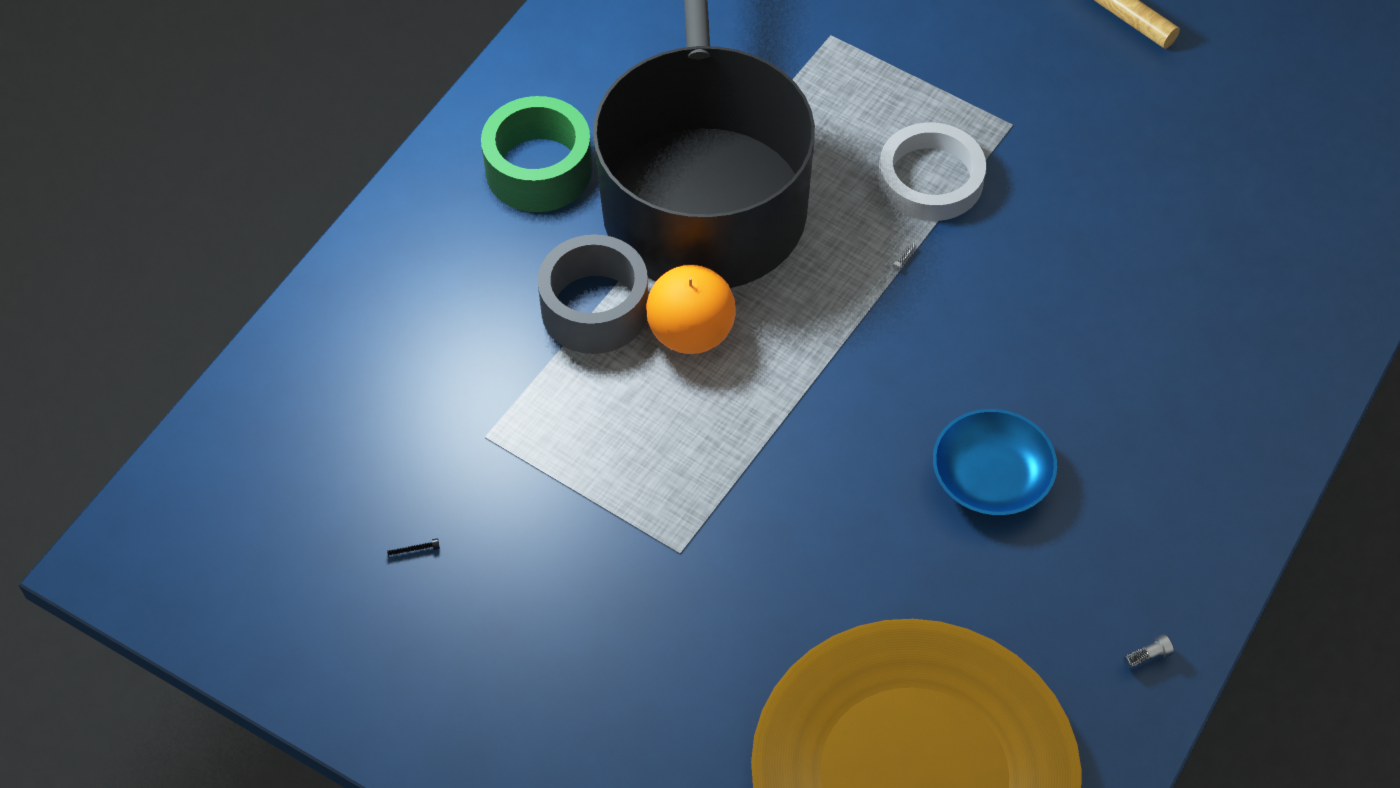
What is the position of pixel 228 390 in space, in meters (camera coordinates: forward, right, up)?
(1.931, -0.423, 0.003)

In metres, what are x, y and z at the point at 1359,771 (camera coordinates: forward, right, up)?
(2.378, 0.728, -0.417)

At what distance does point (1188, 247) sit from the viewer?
2.010 metres

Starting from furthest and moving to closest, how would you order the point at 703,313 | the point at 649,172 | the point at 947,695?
the point at 649,172, the point at 703,313, the point at 947,695

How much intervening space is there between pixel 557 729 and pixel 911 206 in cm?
60.9

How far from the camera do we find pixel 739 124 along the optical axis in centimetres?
207.1

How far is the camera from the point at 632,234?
6.405 ft

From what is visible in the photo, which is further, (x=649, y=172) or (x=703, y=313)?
(x=649, y=172)

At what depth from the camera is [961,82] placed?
6.963ft

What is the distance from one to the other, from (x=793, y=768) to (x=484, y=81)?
2.582 feet

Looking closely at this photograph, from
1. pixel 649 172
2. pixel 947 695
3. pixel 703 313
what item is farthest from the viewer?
pixel 649 172

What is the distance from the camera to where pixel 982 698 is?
1.753m

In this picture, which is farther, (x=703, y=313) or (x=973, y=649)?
(x=703, y=313)

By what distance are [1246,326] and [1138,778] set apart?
463mm

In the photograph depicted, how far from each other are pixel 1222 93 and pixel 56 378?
57.23 inches

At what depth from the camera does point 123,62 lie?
295.8 cm

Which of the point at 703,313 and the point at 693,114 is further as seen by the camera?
the point at 693,114

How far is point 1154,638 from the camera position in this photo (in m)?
1.778

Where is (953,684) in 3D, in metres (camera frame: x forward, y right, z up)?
(1.761, 0.207, -0.238)

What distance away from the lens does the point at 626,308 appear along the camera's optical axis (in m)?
1.916

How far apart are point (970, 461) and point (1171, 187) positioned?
37.3 cm

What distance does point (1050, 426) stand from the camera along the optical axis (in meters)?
1.904

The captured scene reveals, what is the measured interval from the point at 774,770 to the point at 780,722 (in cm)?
4.2
